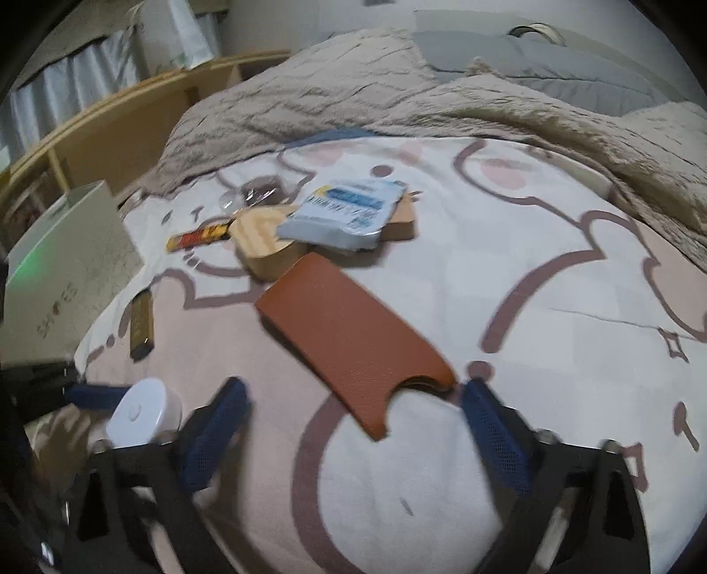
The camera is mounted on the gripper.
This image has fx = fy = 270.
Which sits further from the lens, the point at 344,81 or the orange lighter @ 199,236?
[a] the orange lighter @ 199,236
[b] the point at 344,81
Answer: b
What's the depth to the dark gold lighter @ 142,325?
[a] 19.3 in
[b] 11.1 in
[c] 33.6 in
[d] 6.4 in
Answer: d
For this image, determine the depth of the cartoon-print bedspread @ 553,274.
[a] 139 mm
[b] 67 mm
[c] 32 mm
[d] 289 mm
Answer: a
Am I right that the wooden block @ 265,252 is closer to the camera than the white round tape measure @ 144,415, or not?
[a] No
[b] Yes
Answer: a
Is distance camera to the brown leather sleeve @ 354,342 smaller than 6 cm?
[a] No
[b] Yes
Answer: a
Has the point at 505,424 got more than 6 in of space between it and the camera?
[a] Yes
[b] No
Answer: b
